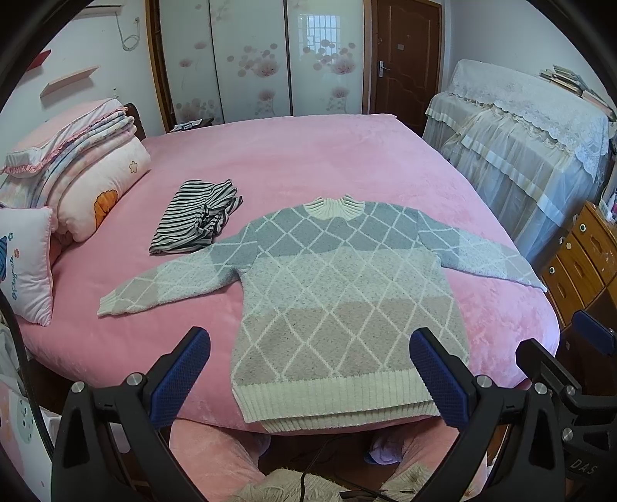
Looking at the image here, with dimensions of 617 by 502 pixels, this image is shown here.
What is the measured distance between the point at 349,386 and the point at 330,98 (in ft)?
7.745

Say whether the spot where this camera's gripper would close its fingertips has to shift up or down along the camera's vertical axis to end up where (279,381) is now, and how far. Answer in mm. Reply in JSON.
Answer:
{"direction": "down", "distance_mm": 151}

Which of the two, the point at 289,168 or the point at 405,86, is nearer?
the point at 289,168

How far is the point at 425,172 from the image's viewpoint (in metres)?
0.791

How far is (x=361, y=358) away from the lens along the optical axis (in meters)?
0.360

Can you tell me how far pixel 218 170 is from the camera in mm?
888

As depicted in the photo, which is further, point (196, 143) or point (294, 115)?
point (294, 115)

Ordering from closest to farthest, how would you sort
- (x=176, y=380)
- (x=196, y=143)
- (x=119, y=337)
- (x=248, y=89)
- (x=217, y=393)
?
1. (x=176, y=380)
2. (x=217, y=393)
3. (x=119, y=337)
4. (x=196, y=143)
5. (x=248, y=89)

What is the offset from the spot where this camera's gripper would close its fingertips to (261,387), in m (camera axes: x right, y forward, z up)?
(-0.072, 0.204, -0.162)

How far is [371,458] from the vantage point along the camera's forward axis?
0.558 m

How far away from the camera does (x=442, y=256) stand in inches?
19.57

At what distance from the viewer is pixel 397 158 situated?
0.883 meters

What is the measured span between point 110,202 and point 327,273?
3.171ft

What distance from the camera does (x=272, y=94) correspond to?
184.7 cm

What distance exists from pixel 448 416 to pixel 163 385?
10.7cm

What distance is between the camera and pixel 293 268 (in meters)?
0.494

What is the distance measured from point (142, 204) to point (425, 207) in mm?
1020

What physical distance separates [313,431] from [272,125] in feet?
5.069

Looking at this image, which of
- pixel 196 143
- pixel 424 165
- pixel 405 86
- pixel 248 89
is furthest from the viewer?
pixel 405 86

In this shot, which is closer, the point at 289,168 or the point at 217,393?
the point at 217,393

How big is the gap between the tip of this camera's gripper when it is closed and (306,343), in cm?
27.1

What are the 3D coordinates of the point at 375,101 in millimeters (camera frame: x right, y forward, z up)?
(838, 2356, 1985)

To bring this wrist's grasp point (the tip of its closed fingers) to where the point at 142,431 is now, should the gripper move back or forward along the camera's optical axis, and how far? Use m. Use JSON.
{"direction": "back", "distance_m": 0.088}

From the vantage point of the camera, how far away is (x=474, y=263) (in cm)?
48.1

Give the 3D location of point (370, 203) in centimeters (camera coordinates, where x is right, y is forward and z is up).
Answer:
(17.4, 62.8, 16.3)

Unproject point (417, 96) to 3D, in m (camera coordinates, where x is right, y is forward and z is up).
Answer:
(1.395, 2.229, 2.105)

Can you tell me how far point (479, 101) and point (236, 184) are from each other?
172.3 cm
